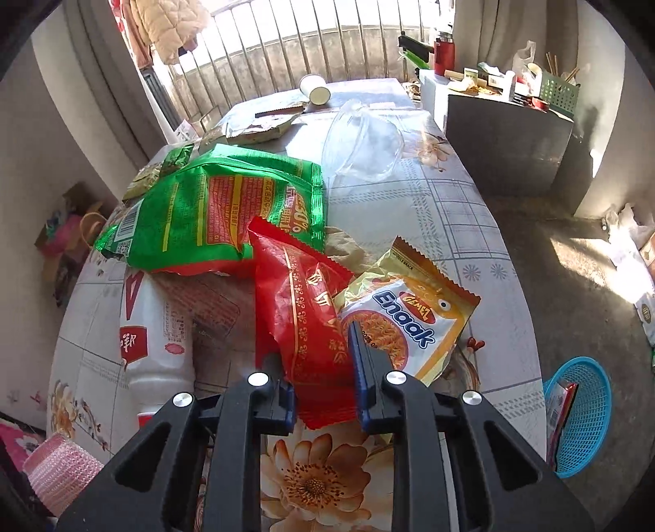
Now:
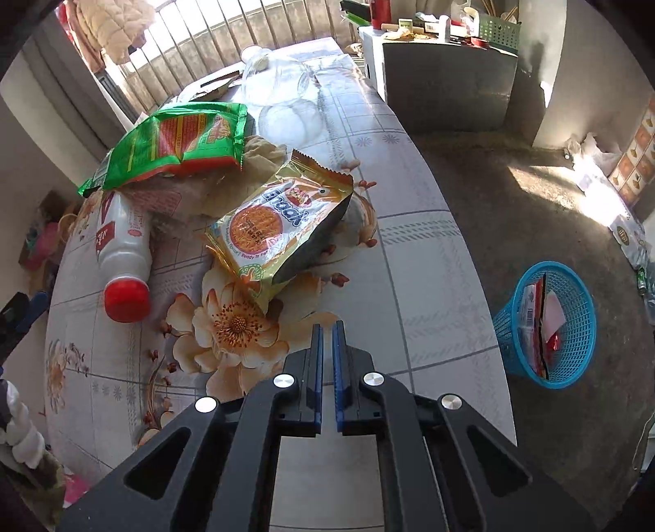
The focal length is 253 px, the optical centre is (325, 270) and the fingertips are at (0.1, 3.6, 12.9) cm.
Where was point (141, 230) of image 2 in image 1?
[183, 344]
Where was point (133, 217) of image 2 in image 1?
[171, 323]
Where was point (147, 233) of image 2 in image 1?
[191, 346]
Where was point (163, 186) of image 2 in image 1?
[215, 287]
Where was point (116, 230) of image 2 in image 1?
[148, 343]
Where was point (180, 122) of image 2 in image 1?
[238, 185]
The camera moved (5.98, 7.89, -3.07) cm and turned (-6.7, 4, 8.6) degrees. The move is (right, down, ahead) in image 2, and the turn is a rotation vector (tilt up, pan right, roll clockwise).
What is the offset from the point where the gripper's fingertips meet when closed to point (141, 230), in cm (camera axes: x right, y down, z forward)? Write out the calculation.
Match in image 1: (183, 344)
Lens distortion: too large to triangulate
Depth ≈ 17.0 cm
Right of the camera ≈ -15.4 cm
Down from the camera ≈ -3.3 cm
From the fingertips = (right, down, depth) - fingertips = (-15.4, -3.3, 17.0) - (0.1, 3.6, 12.9) = (-15.5, -6.9, 4.1) cm
Would the fingertips close on that exact spot? no
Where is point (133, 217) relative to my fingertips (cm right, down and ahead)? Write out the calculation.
Match in image 1: (171, 323)
Lens distortion: too large to triangulate
Depth ≈ 16.7 cm
Right of the camera ≈ -16.4 cm
Down from the camera ≈ -4.5 cm
From the fingertips = (right, down, depth) - fingertips = (-16.4, -4.5, 16.7) - (0.1, 3.6, 12.9) = (-16.5, -8.1, 3.8) cm
Would the fingertips close on that exact spot? no
